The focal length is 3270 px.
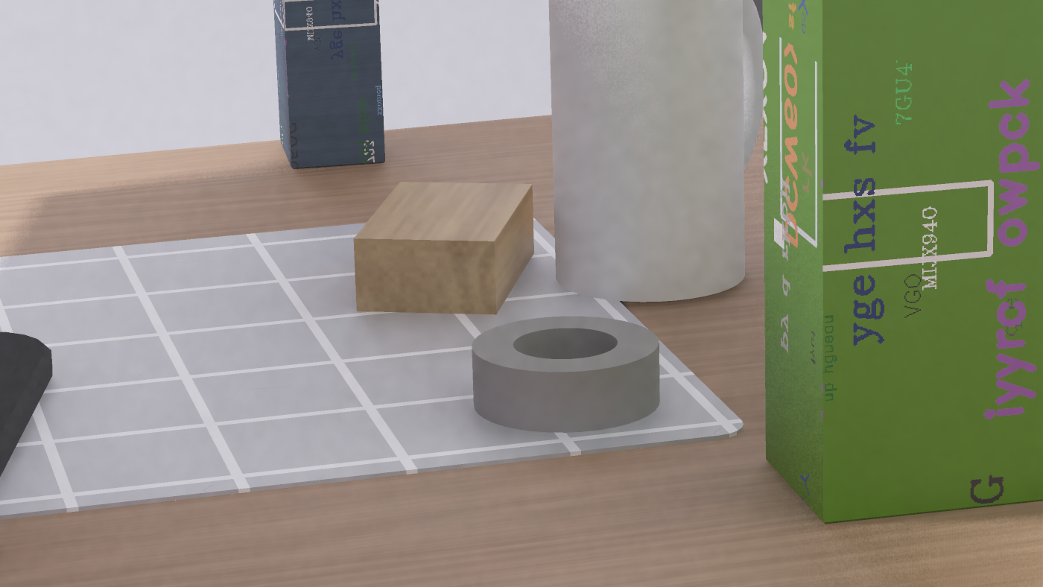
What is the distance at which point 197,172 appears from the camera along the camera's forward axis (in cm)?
130.0

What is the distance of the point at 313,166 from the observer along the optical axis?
4.266 feet

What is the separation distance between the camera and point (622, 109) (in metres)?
1.088

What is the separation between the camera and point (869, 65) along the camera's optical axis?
866 mm

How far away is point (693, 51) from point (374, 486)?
0.727 ft

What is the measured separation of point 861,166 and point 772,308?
0.234 ft

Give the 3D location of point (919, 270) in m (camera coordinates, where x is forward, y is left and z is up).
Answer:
(0.885, -0.108, 0.006)

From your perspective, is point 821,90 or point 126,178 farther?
point 126,178

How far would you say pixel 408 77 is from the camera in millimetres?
4904

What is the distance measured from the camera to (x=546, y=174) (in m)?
1.281

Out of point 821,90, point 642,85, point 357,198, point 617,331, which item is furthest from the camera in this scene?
point 357,198

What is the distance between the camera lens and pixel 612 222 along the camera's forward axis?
1.101 m

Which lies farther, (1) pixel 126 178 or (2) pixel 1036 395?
(1) pixel 126 178

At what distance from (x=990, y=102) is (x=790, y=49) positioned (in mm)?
56

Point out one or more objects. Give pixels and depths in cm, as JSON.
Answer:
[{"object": "block", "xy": [444, 248], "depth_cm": 109.3}]

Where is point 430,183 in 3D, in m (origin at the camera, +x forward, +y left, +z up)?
(1.165, 0.032, 0.039)

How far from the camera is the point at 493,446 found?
0.967m

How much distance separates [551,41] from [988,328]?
0.261 meters
